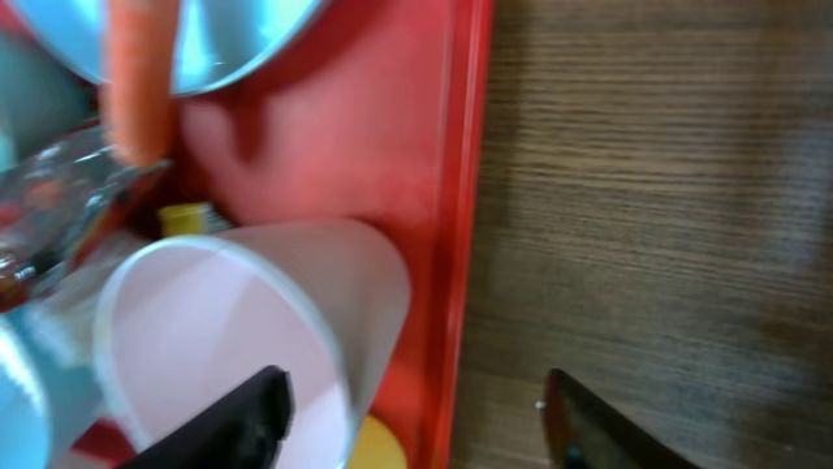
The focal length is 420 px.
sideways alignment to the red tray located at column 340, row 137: Left by 3.0 cm.
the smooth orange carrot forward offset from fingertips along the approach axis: 8.0 cm.
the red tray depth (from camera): 17.4 cm.
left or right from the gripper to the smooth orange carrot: Left.
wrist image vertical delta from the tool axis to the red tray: Up by 3.5 cm.
